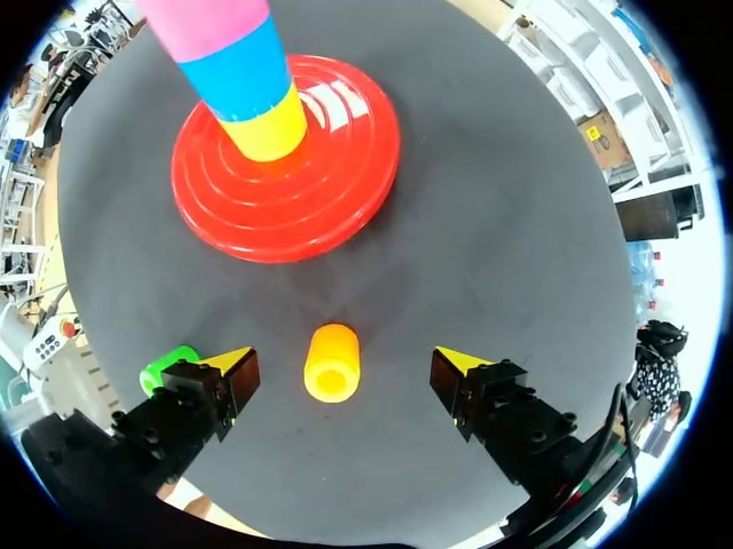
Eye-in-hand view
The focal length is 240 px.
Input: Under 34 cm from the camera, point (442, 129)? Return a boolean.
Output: true
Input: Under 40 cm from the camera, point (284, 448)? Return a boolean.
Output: true
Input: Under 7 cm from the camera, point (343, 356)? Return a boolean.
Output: false
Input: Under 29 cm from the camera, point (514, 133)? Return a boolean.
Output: true
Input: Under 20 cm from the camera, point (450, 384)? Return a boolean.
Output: true
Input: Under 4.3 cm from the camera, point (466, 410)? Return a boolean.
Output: false
